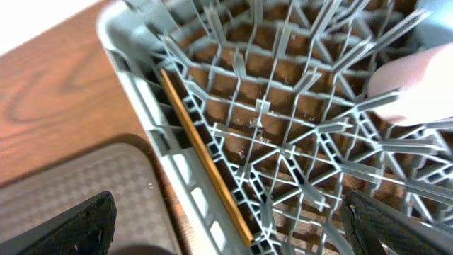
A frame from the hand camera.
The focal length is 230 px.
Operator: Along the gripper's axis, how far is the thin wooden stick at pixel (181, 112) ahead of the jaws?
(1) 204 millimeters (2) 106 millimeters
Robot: 1
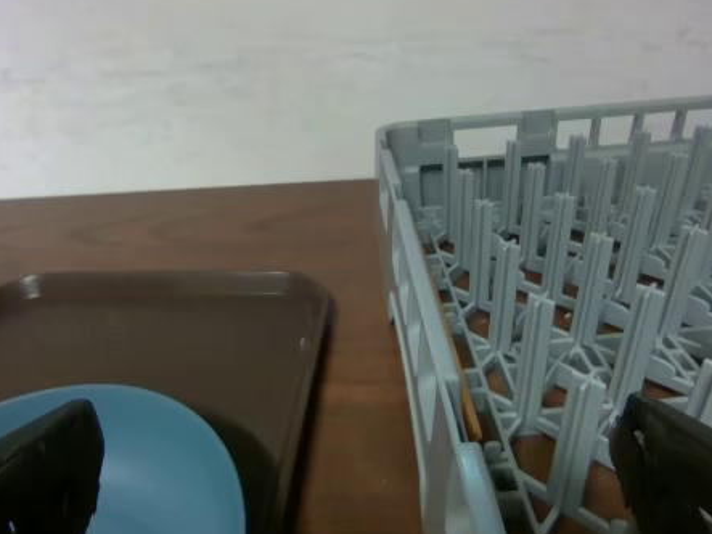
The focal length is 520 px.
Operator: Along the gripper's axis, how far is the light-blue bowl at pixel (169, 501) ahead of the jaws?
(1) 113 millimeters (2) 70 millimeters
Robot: 1
